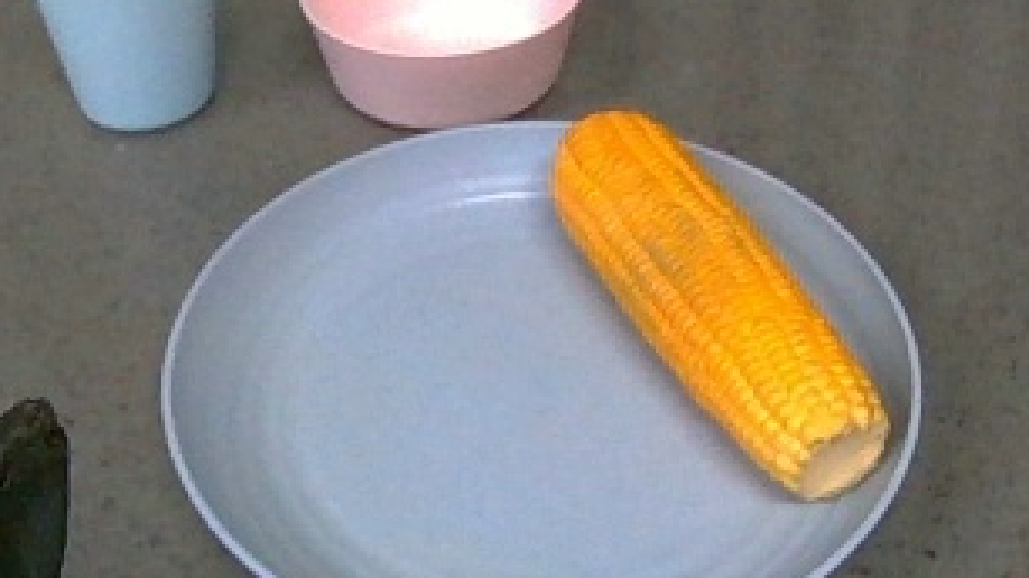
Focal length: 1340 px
In reality, the corn is 0.047 metres wide.
The segment joining the corn at (674, 246) and the blue cup at (119, 15) has a length of 0.240 metres.
Of the corn and the blue cup at (119, 15), the more distant from the viewpoint is the blue cup.
The pink bowl appears at a camera distance of 0.611 metres.
